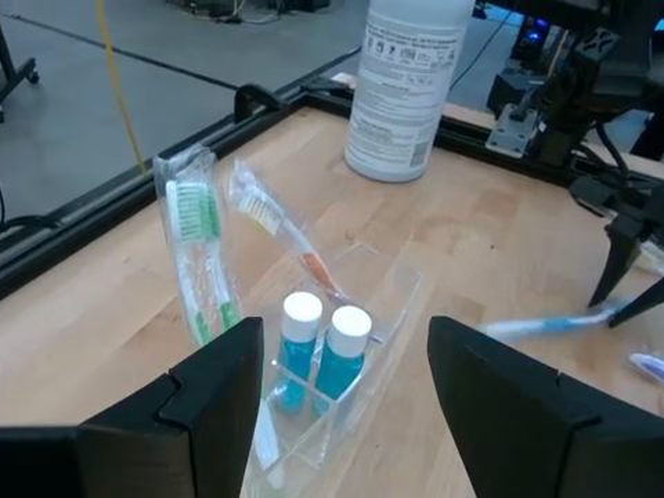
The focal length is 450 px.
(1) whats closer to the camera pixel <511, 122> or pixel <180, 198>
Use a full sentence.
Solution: Comparing pixel <511, 122> with pixel <180, 198>, the nearer to the camera is pixel <180, 198>.
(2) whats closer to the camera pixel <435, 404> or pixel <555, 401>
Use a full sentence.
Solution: Comparing pixel <435, 404> with pixel <555, 401>, the nearer to the camera is pixel <555, 401>.
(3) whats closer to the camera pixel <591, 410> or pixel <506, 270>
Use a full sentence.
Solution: Comparing pixel <591, 410> with pixel <506, 270>, the nearer to the camera is pixel <591, 410>.
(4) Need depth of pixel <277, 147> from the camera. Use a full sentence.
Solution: Pixel <277, 147> has a depth from the camera of 59.1 centimetres.
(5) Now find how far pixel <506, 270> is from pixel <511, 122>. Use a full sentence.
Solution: The distance of pixel <511, 122> from pixel <506, 270> is about 32.2 centimetres.
